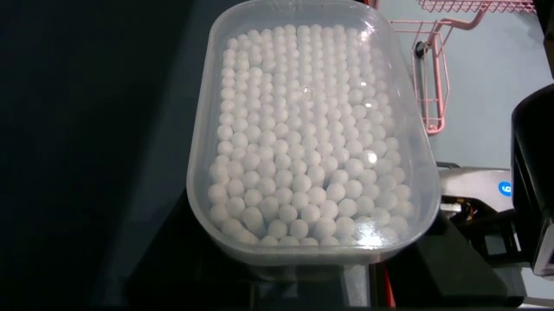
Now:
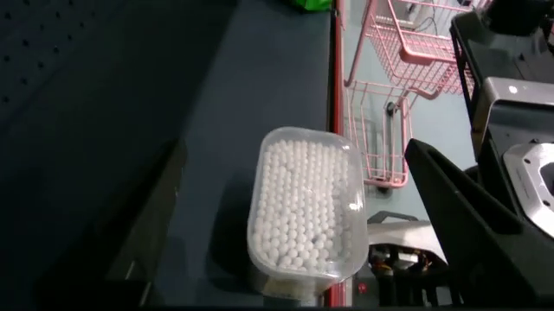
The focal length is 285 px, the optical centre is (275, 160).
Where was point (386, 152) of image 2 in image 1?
[417, 97]
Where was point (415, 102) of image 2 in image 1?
[449, 37]
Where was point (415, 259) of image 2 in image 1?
[457, 208]
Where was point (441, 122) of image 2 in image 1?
[480, 57]
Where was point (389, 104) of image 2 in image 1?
[419, 43]
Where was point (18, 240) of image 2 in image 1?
out of view
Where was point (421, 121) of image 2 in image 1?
[457, 58]
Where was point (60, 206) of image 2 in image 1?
[21, 169]
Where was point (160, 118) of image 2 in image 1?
[139, 52]
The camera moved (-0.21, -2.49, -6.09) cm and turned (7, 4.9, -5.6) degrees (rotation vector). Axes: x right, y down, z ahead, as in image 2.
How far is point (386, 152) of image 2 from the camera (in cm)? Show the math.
In image 1: (417, 97)
Lens distortion: small
Without the rotation = (417, 97) rotated by (-7, -4.9, 5.6) degrees = (389, 147)
Shift in y = 147 − 152 = -5 px, too small to triangulate
Depth ≈ 138.3 cm
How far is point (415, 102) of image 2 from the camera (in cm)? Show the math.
In image 1: (449, 37)
Lens distortion: small
Without the rotation = (449, 37) rotated by (-7, -4.9, 5.6) degrees = (420, 96)
Shift in y = 96 − 102 = -6 px, too small to triangulate
Depth ≈ 161.7 cm
